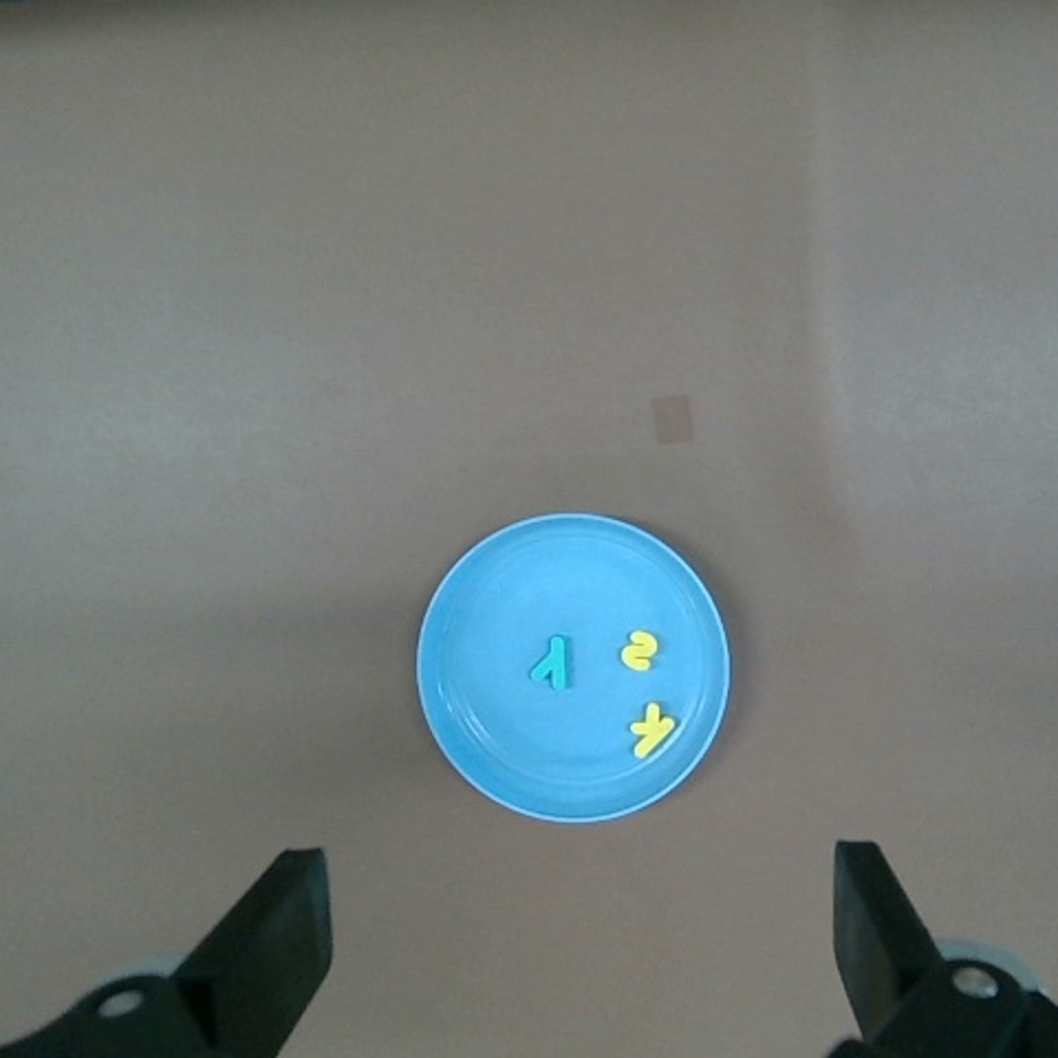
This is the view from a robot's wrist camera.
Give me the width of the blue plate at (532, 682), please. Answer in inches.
Maybe 7.8 in.
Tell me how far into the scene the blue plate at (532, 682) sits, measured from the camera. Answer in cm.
Estimated at 56.0 cm.
